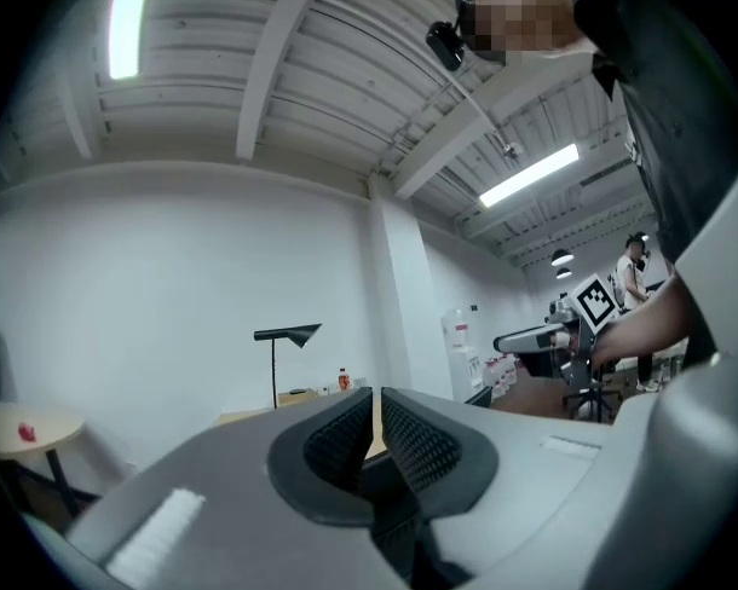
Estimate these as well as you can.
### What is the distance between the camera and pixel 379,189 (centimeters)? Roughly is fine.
Pixel 379,189 sits about 187 centimeters away.

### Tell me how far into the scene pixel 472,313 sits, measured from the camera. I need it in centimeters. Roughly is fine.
That's 264 centimeters.

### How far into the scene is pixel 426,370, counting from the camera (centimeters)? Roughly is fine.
Maybe 148 centimeters.

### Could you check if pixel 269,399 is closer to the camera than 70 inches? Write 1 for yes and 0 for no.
1

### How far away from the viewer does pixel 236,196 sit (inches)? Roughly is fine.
About 47 inches.

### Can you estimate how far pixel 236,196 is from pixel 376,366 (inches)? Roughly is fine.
Approximately 74 inches.

